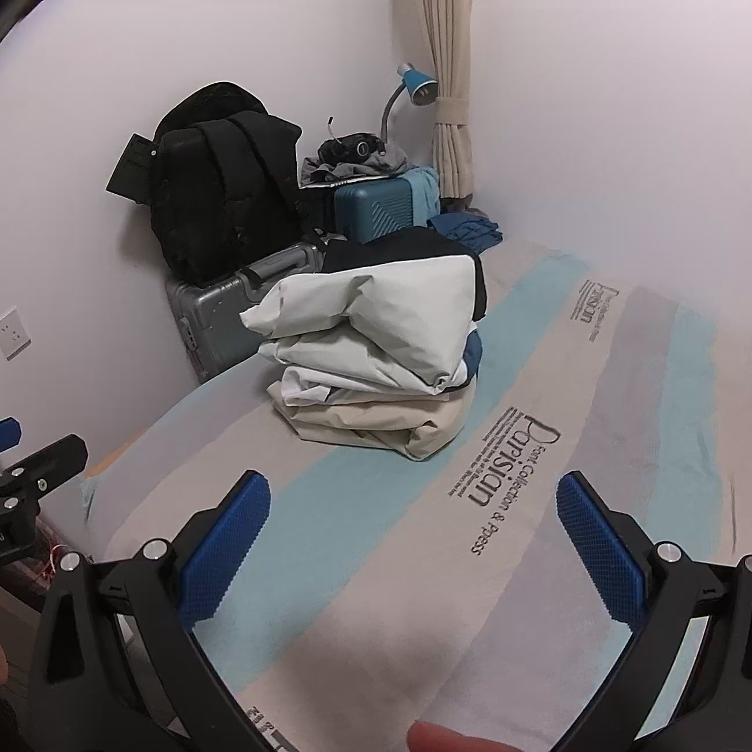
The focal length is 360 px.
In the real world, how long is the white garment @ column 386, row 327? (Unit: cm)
I'd say 27.9 cm.
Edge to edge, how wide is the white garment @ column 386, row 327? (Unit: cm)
15.3 cm, roughly.
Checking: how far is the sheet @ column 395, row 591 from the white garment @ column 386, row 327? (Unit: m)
Close to 0.293 m.
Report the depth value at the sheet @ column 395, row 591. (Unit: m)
Its depth is about 0.332 m.
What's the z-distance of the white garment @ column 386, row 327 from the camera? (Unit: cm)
The depth is 39.5 cm.
